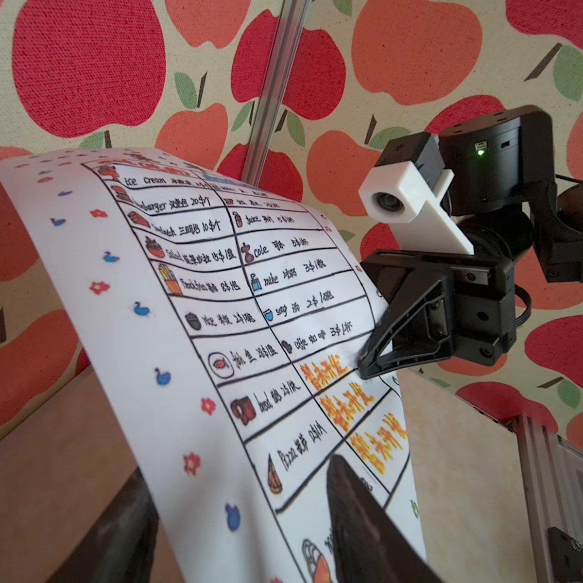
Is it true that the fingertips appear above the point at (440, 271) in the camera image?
No.
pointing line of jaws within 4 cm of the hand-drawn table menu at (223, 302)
Yes.
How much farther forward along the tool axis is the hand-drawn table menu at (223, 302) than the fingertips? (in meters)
0.067 m.
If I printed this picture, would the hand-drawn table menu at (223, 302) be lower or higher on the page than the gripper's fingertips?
Higher.
